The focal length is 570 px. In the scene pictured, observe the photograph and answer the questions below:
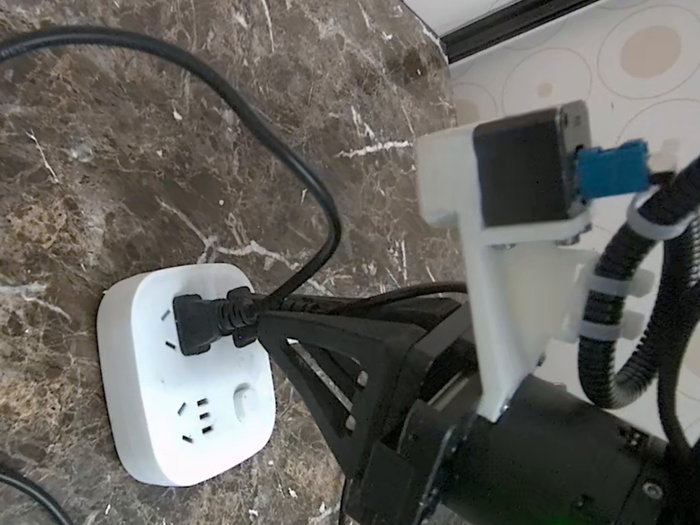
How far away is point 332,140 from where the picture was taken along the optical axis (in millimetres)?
504

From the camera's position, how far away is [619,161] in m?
0.191

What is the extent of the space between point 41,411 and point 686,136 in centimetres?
77.8

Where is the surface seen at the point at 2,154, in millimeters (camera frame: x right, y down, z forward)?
(-152, -45, 224)

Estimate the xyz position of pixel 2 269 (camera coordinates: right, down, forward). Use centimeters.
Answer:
(-14.7, 0.2, 21.5)

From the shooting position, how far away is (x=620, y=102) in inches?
32.21

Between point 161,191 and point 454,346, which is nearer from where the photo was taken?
point 454,346

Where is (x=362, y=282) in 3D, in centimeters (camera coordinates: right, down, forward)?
(0.6, 1.7, 50.7)

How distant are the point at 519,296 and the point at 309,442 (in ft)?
0.750

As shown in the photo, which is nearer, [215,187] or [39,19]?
[39,19]

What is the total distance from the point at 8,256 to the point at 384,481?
0.172 meters

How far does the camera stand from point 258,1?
17.33 inches

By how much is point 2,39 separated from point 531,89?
2.460 feet

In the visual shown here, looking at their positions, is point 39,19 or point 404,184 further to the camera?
point 404,184

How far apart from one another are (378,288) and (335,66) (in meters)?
0.190

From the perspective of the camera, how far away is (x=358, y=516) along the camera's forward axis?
22.0 cm

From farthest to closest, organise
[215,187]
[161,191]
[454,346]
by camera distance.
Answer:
[215,187]
[161,191]
[454,346]

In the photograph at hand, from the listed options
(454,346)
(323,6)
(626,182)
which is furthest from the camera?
(323,6)

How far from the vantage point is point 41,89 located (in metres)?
0.249

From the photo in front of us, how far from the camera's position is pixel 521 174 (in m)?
0.194

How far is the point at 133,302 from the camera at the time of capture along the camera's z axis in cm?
24.3

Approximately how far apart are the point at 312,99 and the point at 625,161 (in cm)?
33.2

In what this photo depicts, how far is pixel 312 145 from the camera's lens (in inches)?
18.62
